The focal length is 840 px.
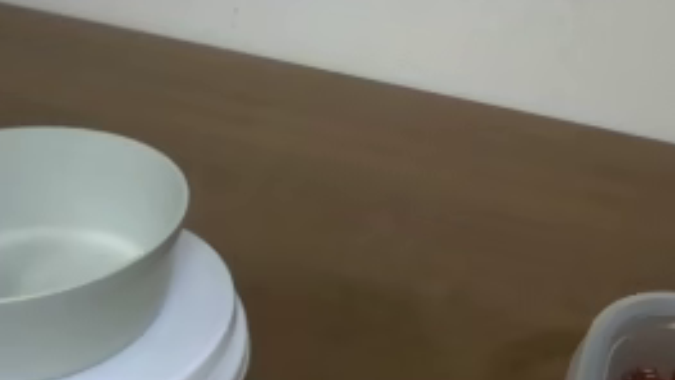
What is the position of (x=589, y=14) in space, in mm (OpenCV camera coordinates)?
(180, -126, 575)

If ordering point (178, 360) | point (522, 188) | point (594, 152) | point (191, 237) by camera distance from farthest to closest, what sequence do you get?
point (594, 152) > point (522, 188) > point (191, 237) > point (178, 360)

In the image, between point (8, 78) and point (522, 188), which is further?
point (8, 78)

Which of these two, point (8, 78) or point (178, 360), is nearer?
point (178, 360)

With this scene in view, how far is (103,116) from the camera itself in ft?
1.915

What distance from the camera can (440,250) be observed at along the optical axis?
17.93 inches

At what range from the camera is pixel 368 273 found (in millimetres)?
434

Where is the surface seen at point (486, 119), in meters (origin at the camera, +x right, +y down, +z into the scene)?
(0.112, -0.052, 0.609)

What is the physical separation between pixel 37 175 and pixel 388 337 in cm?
16.7

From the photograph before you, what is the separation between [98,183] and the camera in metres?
0.368

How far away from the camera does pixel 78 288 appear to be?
0.278 m

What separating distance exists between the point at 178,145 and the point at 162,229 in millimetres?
216

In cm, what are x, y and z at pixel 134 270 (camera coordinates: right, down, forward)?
(-6.7, 2.7, 29.5)

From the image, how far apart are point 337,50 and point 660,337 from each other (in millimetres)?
423

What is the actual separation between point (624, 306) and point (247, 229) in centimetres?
23.5

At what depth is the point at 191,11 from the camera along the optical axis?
2.309ft

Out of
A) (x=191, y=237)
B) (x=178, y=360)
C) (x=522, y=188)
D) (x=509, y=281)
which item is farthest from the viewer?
(x=522, y=188)

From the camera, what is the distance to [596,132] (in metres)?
0.599

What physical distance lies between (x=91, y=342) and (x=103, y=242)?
0.254 feet

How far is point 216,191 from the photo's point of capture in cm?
50.4

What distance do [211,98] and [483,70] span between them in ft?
0.660

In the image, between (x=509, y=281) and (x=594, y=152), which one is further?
(x=594, y=152)

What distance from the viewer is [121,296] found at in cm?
29.7
